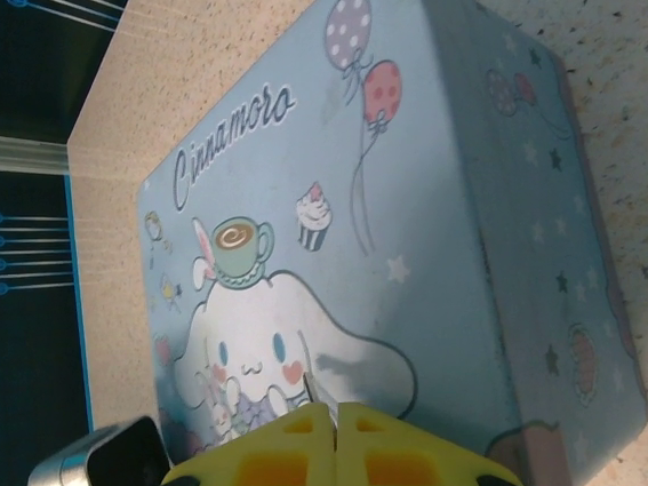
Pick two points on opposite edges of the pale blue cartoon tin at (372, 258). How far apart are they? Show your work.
Real span ~ 16.9 cm
Opposite edges: (146, 283), (603, 233)
Span in pixels = sqrt((603 - 146)**2 + (283 - 233)**2) = 460 px
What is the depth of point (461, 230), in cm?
8.2
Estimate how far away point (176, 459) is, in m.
0.17
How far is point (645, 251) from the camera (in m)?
0.12
